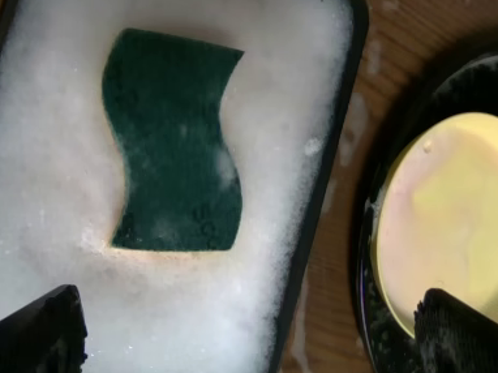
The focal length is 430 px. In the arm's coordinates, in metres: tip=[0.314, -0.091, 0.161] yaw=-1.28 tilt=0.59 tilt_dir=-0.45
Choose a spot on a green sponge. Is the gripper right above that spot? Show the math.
Green sponge: at (167, 71)
Spot straight below the gripper: (141, 217)
Offset right in the picture ≈ 0.012 m
Offset up in the picture ≈ 0.076 m
Picture right, in the arm's axes = (cos(yaw), sin(yaw)) = (cos(-1.28), sin(-1.28)) = (0.287, -0.958)
Picture up, in the arm's axes = (-sin(yaw), cos(yaw)) = (0.958, 0.287)
Move = offset right × picture right + offset up × picture up = 0.012 × (0.287, -0.958) + 0.076 × (0.958, 0.287) = (0.076, 0.010) m
Goal = tip + move = (0.314, -0.091) + (0.076, 0.010) = (0.390, -0.081) m
Length of the move = √(0.076² + 0.010²) = 0.077 m
Lined up (within 0.02 m)? 0.077 ≥ 0.02, so no
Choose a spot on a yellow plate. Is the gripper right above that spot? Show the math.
Yellow plate: at (463, 214)
Spot straight below the gripper: (141, 217)
Offset right in the picture ≈ 0.261 m
Offset up in the picture ≈ -0.017 m
Picture right, in the arm's axes = (cos(yaw), sin(yaw)) = (cos(-1.28), sin(-1.28)) = (0.287, -0.958)
Picture up, in the arm's axes = (-sin(yaw), cos(yaw)) = (0.958, 0.287)
Move = offset right × picture right + offset up × picture up = 0.261 × (0.287, -0.958) + (-0.017) × (0.958, 0.287) = (0.059, -0.255) m
Goal = tip + move = (0.314, -0.091) + (0.059, -0.255) = (0.373, -0.346) m
Length of the move = √(0.059² + (-0.255)²) = 0.262 m
Lined up (within 0.02 m)? 0.262 ≥ 0.02, so no
